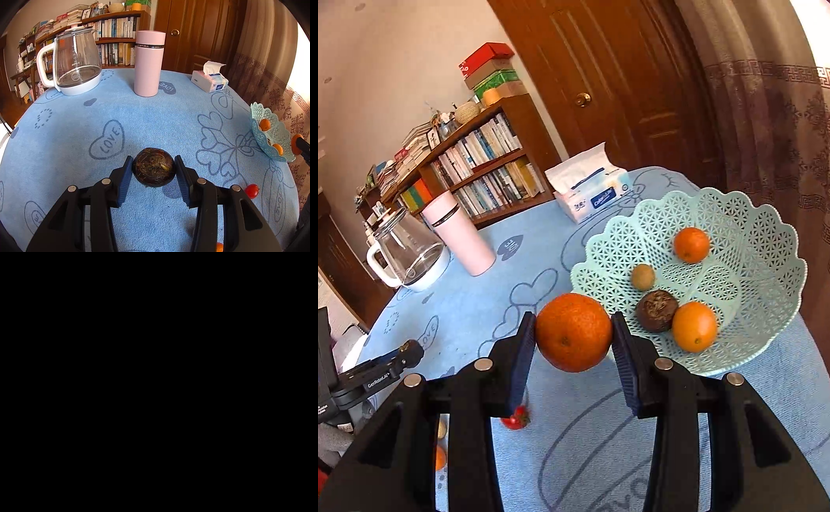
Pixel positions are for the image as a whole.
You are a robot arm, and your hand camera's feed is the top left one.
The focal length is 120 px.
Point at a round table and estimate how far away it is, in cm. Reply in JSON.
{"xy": [77, 120], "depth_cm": 20.6}
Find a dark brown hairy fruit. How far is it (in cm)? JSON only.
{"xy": [154, 167], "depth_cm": 10.3}
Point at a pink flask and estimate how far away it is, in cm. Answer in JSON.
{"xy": [149, 63], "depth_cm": 23.4}
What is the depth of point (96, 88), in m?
0.299
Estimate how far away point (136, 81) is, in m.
0.276
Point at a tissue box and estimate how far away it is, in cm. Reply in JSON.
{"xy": [210, 80], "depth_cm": 33.2}
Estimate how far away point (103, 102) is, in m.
0.256
